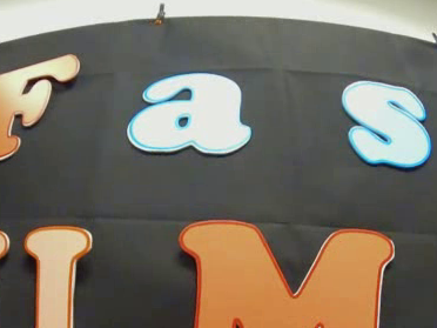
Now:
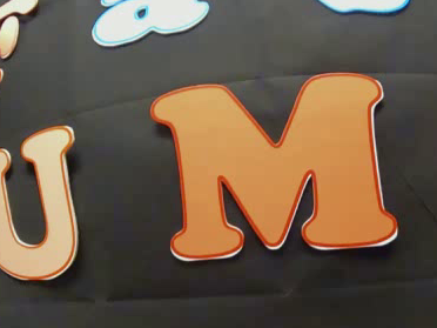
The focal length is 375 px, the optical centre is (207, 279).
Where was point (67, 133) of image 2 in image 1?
[85, 238]
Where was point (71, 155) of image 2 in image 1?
[82, 263]
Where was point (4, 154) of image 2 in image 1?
[2, 238]
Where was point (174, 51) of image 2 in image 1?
[209, 173]
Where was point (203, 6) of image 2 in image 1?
[246, 130]
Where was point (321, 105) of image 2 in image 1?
[339, 260]
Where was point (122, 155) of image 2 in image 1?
[136, 274]
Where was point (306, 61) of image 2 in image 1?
[332, 212]
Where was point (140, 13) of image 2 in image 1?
[181, 121]
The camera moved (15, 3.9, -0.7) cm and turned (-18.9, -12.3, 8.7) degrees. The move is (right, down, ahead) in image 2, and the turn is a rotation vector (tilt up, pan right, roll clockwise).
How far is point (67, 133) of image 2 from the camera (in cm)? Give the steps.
Same point in image 1: (85, 238)
Lens distortion: too large to triangulate
Depth by eye: about 63.5 cm
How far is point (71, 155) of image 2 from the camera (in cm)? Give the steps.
Same point in image 1: (82, 263)
Lens distortion: too large to triangulate
Depth by eye: about 66.1 cm
